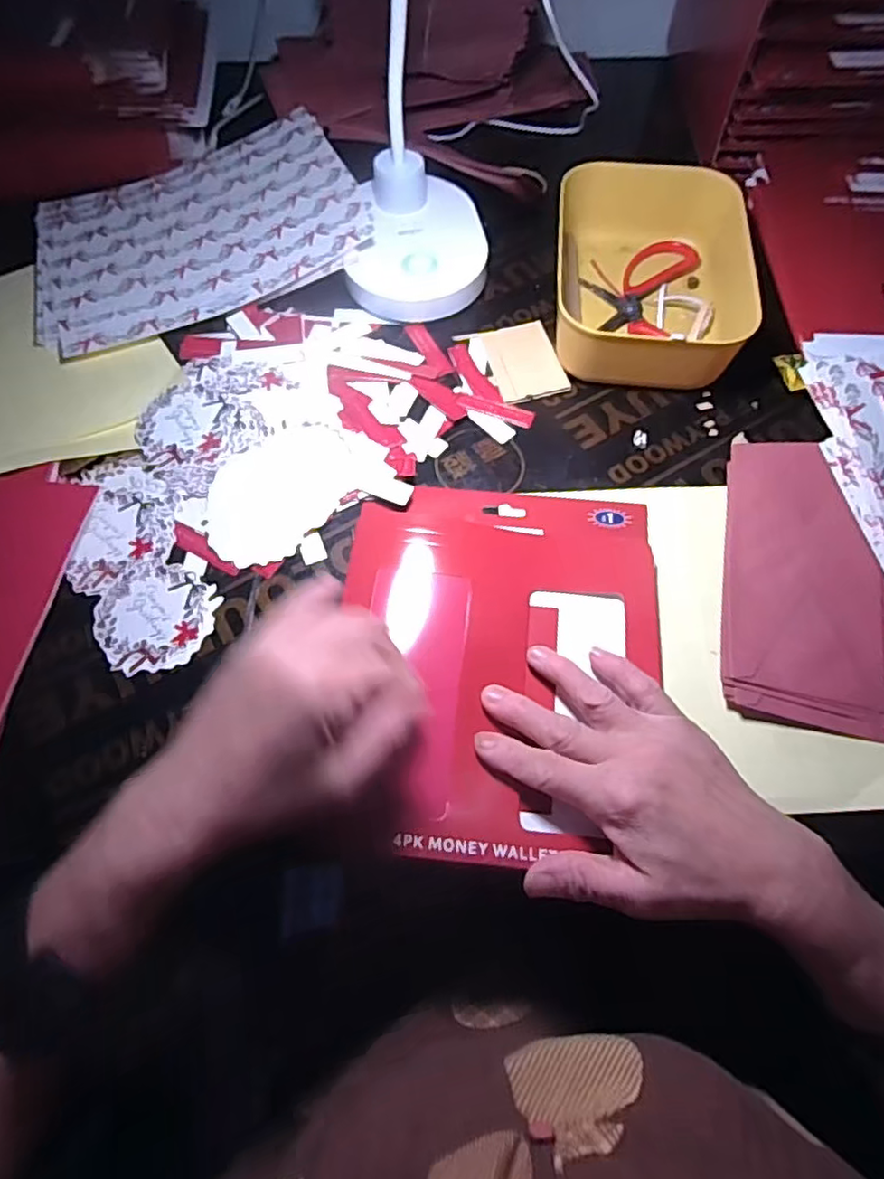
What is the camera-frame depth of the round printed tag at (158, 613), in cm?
38.5
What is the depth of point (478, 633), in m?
0.371
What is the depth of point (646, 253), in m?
0.450
